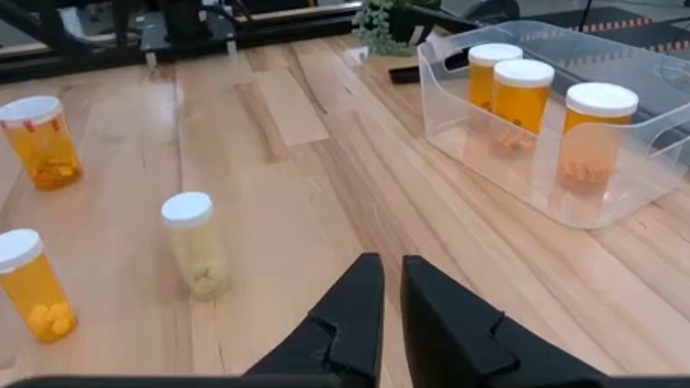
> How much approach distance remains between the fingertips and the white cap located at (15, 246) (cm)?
12.4 cm
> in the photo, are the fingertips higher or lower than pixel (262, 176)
Lower
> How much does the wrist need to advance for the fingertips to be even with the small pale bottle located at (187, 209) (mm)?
152 mm
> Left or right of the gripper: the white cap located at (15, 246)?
Left
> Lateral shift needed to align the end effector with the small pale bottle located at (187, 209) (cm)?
Left by 10.0 cm
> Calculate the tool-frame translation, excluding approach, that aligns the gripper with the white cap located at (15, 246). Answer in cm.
Left by 18.1 cm and down by 5.9 cm
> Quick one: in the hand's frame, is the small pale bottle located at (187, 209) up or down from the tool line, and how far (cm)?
Down by 5.0 cm
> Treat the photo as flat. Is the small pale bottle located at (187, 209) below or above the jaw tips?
Above
